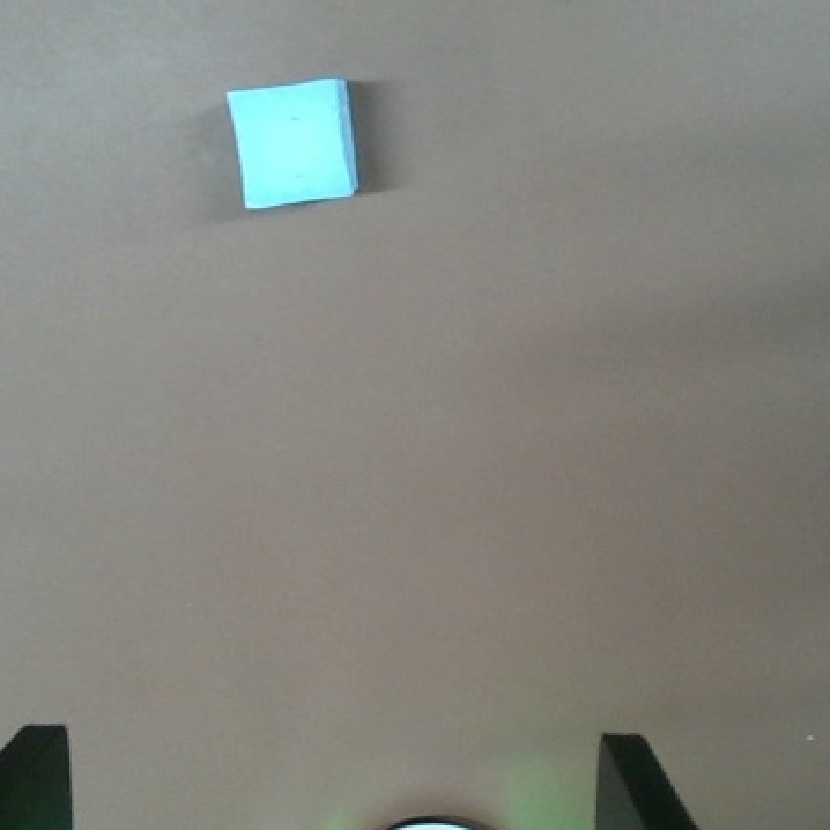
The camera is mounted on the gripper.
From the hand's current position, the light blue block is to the left.
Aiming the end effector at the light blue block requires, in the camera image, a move up.
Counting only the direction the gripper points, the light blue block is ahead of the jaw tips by 33.0 centimeters.
